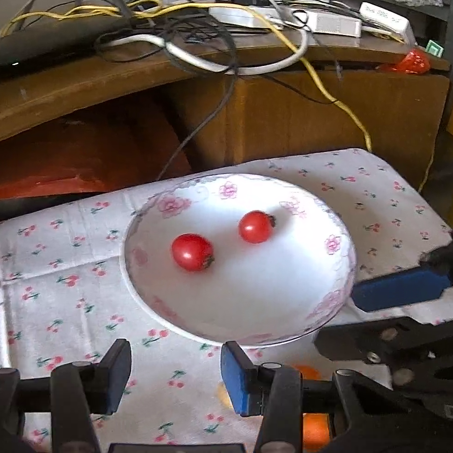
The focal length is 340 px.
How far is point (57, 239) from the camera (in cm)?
31.6
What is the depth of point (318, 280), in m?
0.254
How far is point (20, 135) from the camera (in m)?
0.352
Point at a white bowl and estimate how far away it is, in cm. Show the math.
Location: (265, 294)
Edges: (123, 246), (354, 272)
Span in pixels = √((354 − 123)² + (272 − 246)²) = 232 px
Actual span ≈ 17.7 cm
Distance = focal length × actual span ÷ span in pixels = 340 × 17.7 ÷ 232 = 25.9 cm
